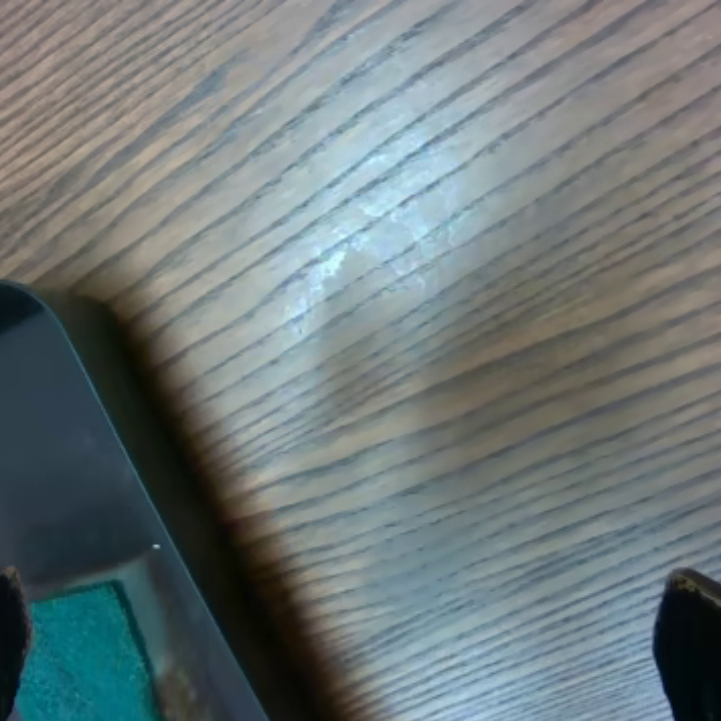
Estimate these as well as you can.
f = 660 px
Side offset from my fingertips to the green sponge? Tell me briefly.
Around 8.6 centimeters to the left.

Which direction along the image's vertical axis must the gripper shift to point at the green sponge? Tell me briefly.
Down, in the image.

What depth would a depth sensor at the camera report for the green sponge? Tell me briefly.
Somewhere near 22.0 centimeters.

